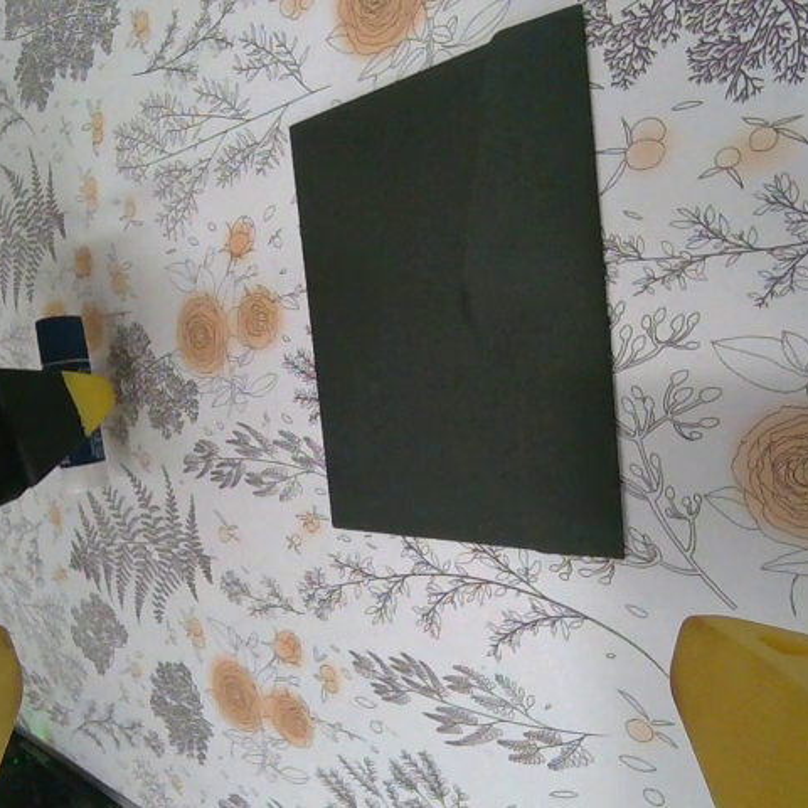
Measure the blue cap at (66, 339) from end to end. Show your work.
Actual span ~ 2.5 cm
Endpoints: (37, 343), (84, 337)
Span in pixels = sqrt((84 - 37)**2 + (343 - 337)**2) = 47 px
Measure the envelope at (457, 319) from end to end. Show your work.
Actual span ~ 17.4 cm
Endpoints: (436, 68), (477, 541)
Span in pixels = sqrt((477 - 436)**2 + (541 - 68)**2) = 475 px
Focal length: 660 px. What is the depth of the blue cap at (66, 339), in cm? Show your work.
Distance = focal length * actual span / span in pixels = 660 * 2.5 / 47 = 35.1 cm
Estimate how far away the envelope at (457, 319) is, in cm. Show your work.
Distance = focal length * actual span / span in pixels = 660 * 17.4 / 475 = 24.2 cm
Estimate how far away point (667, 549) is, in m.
0.21
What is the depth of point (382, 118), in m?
0.25
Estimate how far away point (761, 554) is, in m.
0.19
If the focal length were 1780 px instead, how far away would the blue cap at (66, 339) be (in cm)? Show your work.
Distance = focal length * actual span / span in pixels = 1780 * 2.5 / 47 = 94.7 cm
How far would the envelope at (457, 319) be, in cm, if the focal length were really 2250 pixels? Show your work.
Distance = focal length * actual span / span in pixels = 2250 * 17.4 / 475 = 82.4 cm
